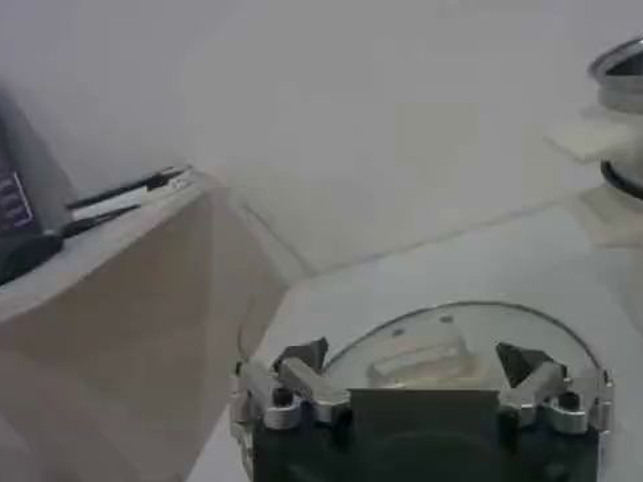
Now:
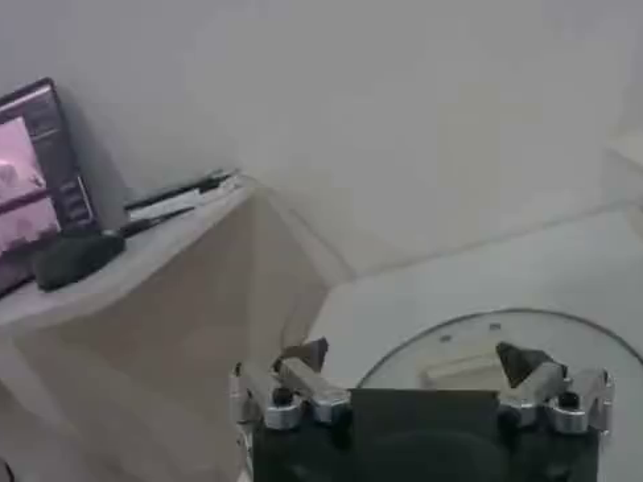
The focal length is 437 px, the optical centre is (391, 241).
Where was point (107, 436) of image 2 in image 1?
[58, 448]
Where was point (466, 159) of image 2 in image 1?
[422, 153]
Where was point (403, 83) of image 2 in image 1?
[356, 77]
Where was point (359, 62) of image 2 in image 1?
[311, 56]
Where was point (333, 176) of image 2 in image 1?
[288, 172]
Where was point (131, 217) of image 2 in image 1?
[74, 216]
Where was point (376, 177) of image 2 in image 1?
[332, 173]
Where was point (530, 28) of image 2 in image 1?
[480, 22]
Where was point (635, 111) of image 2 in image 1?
[584, 105]
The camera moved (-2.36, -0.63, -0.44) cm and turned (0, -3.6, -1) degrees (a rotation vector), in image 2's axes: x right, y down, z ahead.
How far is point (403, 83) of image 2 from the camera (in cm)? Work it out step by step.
Match in image 1: (356, 77)
Lens distortion: small
Corrected for the turn = (356, 77) rotated by (0, 3.6, 1) degrees = (386, 77)
Disparity in x = 386 - 403 = -17 px
Pixels from centre = 386 - 391 = -5 px
Depth = (focal length * move right - pixels from centre * move ahead) / disparity = (437 * (-2.36) - (-5) * (-0.44)) / (-17) = (-1031.32 - 2.2) / (-17) = -1033.52 / (-17) = 60.8 cm
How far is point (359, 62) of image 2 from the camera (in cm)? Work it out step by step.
Match in image 1: (311, 56)
Lens distortion: small
Corrected for the turn = (311, 56) rotated by (0, 3.6, 1) degrees = (342, 57)
Disparity in x = 342 - 359 = -17 px
Pixels from centre = 342 - 391 = -49 px
Depth = (focal length * move right - pixels from centre * move ahead) / disparity = (437 * (-2.36) - (-49) * (-0.44)) / (-17) = (-1031.32 - 21.56) / (-17) = -1052.88 / (-17) = 61.9 cm
